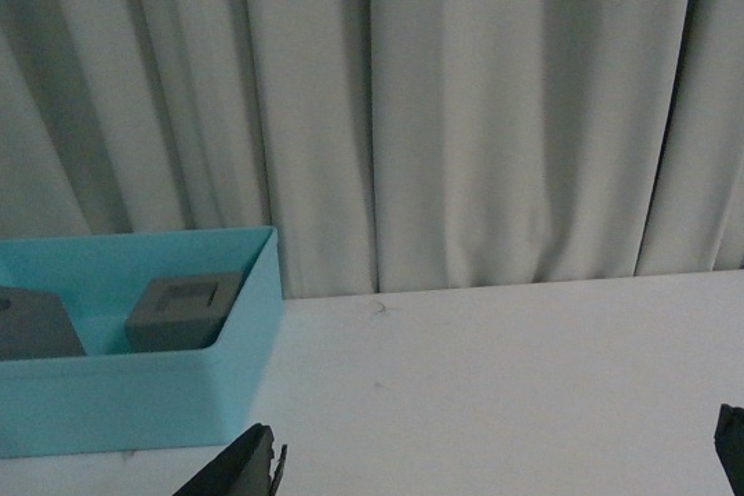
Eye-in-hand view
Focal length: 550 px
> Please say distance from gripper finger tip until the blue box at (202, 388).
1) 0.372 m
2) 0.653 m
1)
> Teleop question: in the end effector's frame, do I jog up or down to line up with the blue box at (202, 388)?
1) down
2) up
1)
